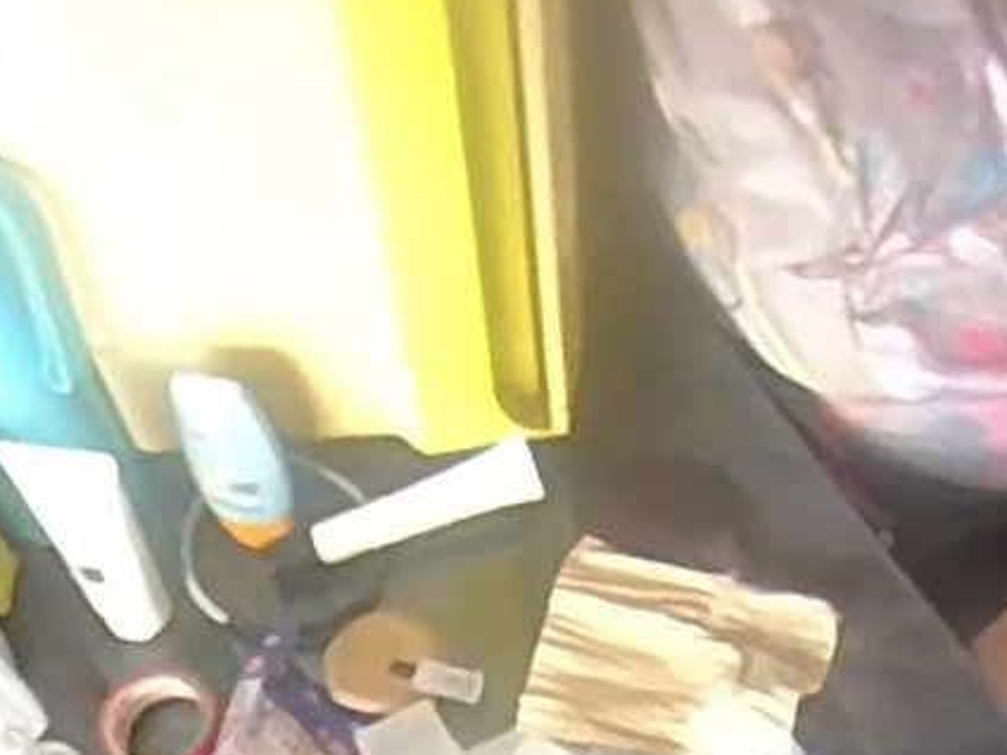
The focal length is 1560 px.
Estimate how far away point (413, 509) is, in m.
0.67
